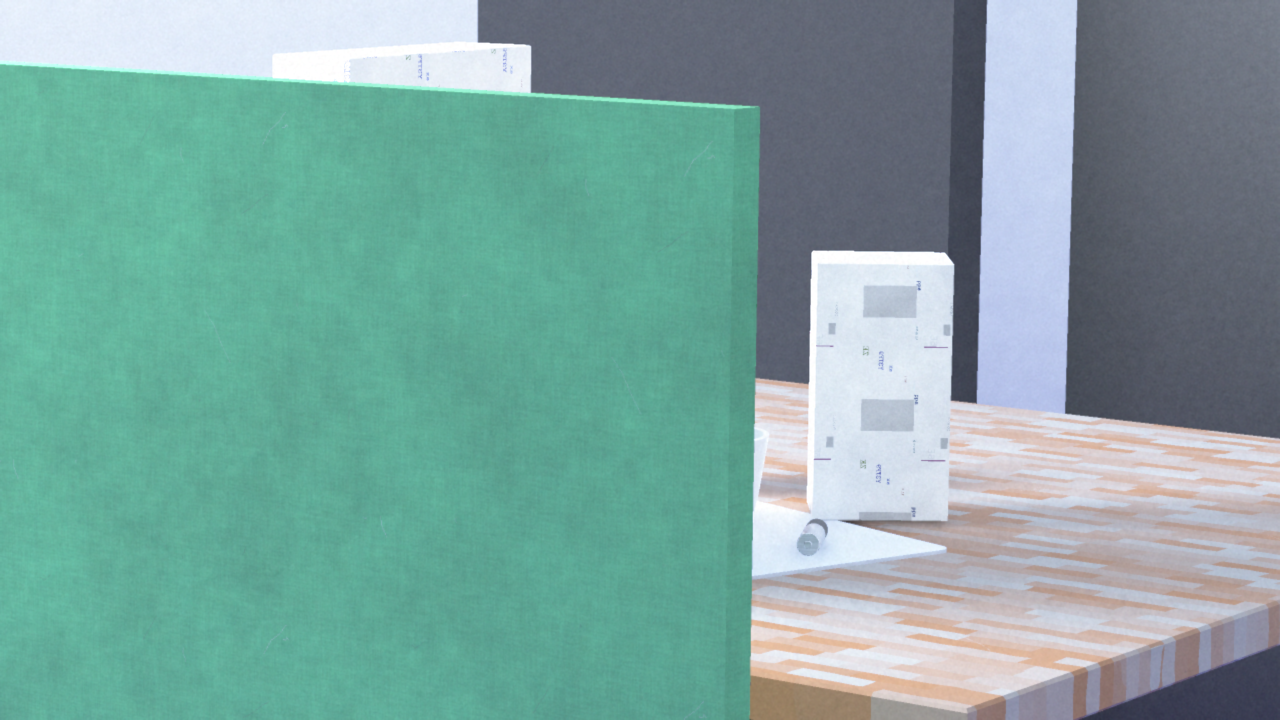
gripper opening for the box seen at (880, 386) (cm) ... 9
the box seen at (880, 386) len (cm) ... 17
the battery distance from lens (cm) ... 216
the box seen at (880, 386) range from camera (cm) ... 227
